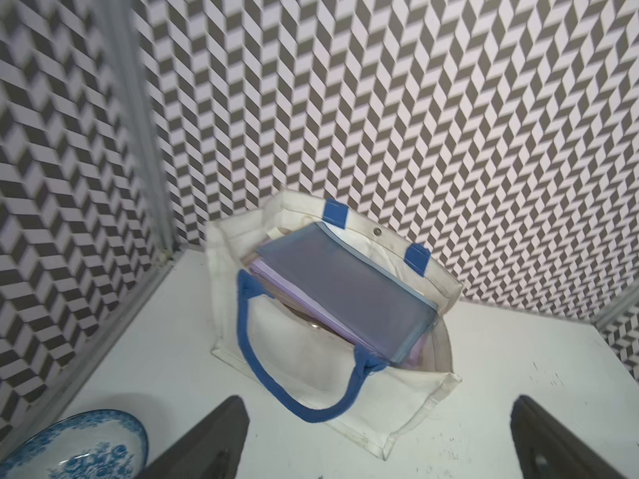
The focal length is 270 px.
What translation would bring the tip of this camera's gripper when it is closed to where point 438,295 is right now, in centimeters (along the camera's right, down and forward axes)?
(14.8, 1.8, 24.8)

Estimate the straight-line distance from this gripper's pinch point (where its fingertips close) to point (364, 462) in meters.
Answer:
0.375

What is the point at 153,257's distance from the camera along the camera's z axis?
1.910ft

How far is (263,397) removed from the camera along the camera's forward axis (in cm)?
41.7

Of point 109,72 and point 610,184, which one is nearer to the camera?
point 109,72

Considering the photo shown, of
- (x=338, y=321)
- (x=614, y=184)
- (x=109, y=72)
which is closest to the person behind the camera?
(x=338, y=321)

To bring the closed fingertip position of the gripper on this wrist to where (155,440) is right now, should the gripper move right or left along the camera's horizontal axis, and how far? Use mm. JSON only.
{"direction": "left", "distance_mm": 220}

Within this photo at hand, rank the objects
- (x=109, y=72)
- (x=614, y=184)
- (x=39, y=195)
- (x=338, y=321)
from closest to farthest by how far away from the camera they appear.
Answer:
(x=338, y=321)
(x=39, y=195)
(x=109, y=72)
(x=614, y=184)

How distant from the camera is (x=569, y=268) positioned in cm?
59.2

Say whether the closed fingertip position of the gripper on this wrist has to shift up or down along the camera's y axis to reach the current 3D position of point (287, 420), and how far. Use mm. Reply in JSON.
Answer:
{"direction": "down", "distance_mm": 198}

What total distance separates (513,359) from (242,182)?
26.59 inches

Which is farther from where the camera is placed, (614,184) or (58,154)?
(614,184)

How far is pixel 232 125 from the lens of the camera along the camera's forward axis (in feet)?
1.646

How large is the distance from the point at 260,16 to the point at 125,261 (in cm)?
43.1

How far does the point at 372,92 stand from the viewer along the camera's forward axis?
44.0 cm

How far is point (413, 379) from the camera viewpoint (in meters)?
0.253

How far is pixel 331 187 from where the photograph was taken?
544 millimetres

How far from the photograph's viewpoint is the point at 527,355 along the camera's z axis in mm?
546

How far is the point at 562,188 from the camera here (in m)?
0.486

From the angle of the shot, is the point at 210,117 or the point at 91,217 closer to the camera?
the point at 91,217

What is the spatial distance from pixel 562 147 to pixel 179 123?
690mm

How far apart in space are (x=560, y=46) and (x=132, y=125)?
0.660 m

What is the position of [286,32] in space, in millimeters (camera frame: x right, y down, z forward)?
(-45, -284, 413)

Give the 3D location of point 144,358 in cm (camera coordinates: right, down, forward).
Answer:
(-26.2, 17.1, 44.5)

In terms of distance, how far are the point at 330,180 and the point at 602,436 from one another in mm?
693

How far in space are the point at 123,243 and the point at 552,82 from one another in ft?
2.463

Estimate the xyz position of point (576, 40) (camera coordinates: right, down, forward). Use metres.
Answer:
(0.382, -0.280, 0.357)
